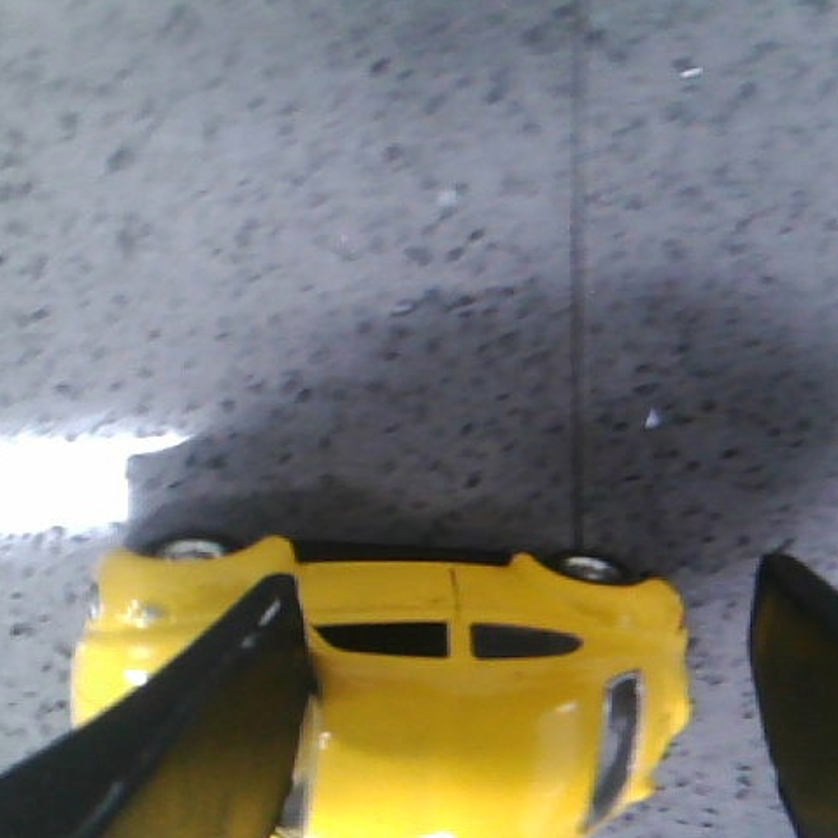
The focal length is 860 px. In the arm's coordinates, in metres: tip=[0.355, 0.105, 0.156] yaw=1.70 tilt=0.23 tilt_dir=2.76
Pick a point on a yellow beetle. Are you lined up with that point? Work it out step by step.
Yellow beetle: pixel (502, 693)
Where the gripper would land: (529, 585)
Gap right in the picture ≈ -0.006 m
Gap up in the picture ≈ -0.008 m
Picture right, in the arm's axes = (cos(yaw), sin(yaw)) = (cos(1.70), sin(1.70)) = (-0.129, 0.992)
Picture up, in the arm's axes = (-sin(yaw), cos(yaw)) = (-0.992, -0.129)
Move = gap right × picture right + gap up × picture up = -0.006 × (-0.129, 0.992) + (-0.008) × (-0.992, -0.129) = (0.009, -0.005) m
Goal = tip + move = (0.355, 0.105) + (0.009, -0.005) = (0.364, 0.100) m
Length of the move = √(0.009² + (-0.005)²) = 0.010 m
Lined up (within 0.02 m)? 0.010 < 0.02, so yes
